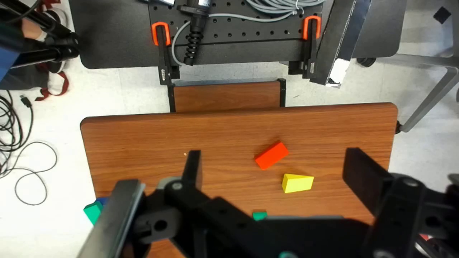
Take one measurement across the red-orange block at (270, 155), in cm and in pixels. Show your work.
Real size ≈ 6.2 cm
Edges: (258, 164), (284, 146)
Apparent size = √((284 - 258)² + (164 - 146)²) = 32 px
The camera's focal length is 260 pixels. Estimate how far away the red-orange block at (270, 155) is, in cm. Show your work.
Depth = focal length × real size / apparent size = 260 × 6.2 / 32 = 50.4 cm
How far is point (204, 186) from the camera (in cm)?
53.3
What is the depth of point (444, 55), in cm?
123.2
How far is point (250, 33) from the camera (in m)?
0.477
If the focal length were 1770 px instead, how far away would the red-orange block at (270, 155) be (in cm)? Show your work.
Depth = focal length × real size / apparent size = 1770 × 6.2 / 32 = 342.9 cm
